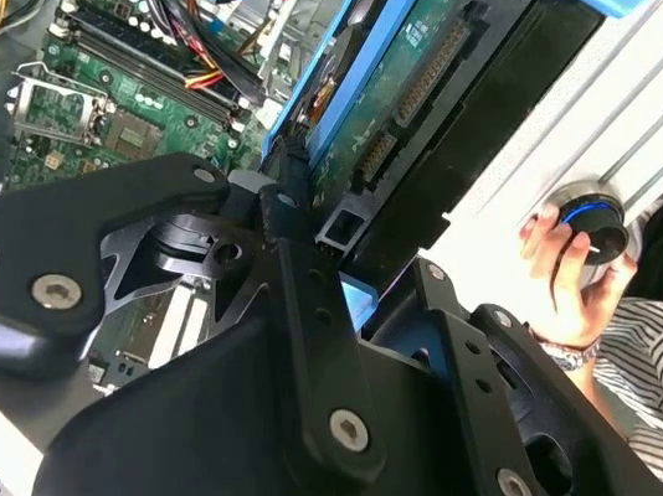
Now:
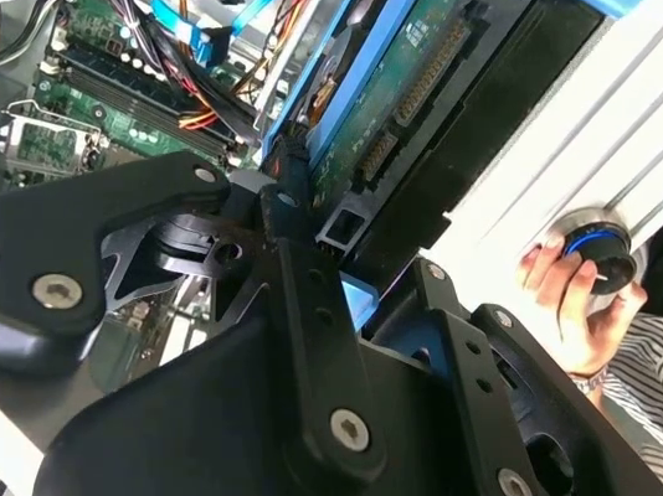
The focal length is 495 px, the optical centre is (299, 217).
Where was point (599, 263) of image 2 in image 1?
[592, 235]
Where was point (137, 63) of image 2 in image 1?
[144, 27]
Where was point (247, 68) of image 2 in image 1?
[252, 32]
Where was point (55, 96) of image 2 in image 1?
[63, 59]
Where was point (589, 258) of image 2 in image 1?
[582, 230]
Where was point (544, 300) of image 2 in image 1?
[537, 273]
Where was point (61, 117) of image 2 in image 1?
[69, 80]
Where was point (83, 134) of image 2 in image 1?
[90, 99]
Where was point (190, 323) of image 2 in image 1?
[191, 292]
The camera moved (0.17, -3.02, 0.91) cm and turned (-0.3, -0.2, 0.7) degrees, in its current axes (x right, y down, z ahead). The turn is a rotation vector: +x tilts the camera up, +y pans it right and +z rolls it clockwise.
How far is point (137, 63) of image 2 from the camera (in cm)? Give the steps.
Match in image 1: (144, 27)
Lens distortion: small
With the camera's turn undone = (144, 27) rotated by (0.3, 0.2, -0.7) degrees = (143, 26)
Shift in y = 26 - 63 = -37 px
Pixels from centre = 26 - 217 = -191 px
Depth = (focal length * move down - pixels from centre * move ahead) / shift = (495 * (-3.02) - (-191) * 0.91) / (-37) = (-1494.9 - (-173.81)) / (-37) = -1321.09 / (-37) = 35.7 cm
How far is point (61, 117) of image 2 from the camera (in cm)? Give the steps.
Match in image 1: (69, 80)
Lens distortion: small
With the camera's turn undone = (69, 80) rotated by (0.3, 0.2, -0.7) degrees = (69, 80)
Shift in y = 80 - 117 = -37 px
Pixels from centre = 80 - 217 = -137 px
Depth = (focal length * move down - pixels from centre * move ahead) / shift = (495 * (-3.02) - (-137) * 0.91) / (-37) = (-1494.9 - (-124.67)) / (-37) = -1370.23 / (-37) = 37.0 cm
